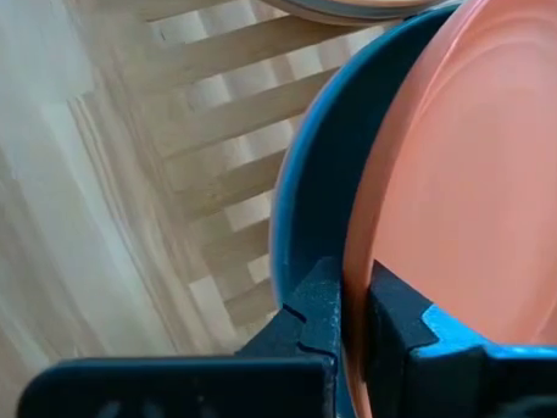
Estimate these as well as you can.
Distance of the blue plate at [321, 170] from the lens? Answer in a sentence. Measured from the camera, the blue plate at [321, 170] is 0.146 m away.
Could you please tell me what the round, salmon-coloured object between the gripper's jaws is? A plate
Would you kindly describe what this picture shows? A black gripper holds a tilted salmon-coloured plate beside a dark teal one, above a slatted wooden rack on a light wood surface.
How far off is the spot at pixel [161, 187] from whoever took this picture? Answer in a sentence. The depth at the spot at pixel [161, 187] is 0.331 m.
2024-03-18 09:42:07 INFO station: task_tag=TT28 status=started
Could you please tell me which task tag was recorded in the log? TT28
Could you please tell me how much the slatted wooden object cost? I'm afraid the photo can't tell me its price.
What distance is the spot at pixel [254, 106] from the camera at? Answer in a sentence. The depth at the spot at pixel [254, 106] is 0.175 m.
Would the spot at pixel [84, 250] be farther from the viewpoint than the tilted terracotta plate at [522, 170]? True or false? True.
